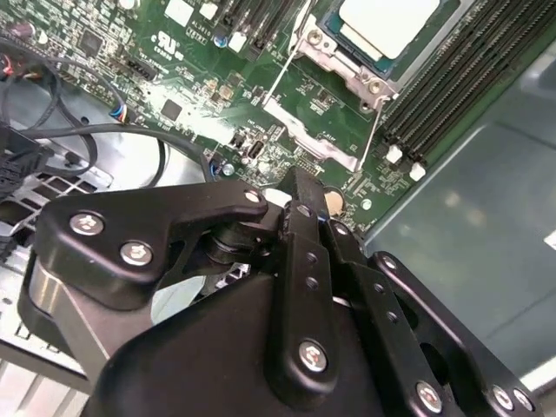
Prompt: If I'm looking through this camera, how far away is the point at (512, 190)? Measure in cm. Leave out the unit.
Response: 17.1

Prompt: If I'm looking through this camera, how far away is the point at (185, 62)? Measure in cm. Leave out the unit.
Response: 21.1

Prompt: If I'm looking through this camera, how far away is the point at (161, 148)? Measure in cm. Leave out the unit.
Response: 23.9

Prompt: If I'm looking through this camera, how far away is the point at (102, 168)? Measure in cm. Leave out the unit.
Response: 26.0

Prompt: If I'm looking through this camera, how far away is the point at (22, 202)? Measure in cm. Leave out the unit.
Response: 20.6

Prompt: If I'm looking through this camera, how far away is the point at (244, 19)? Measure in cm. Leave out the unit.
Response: 19.5

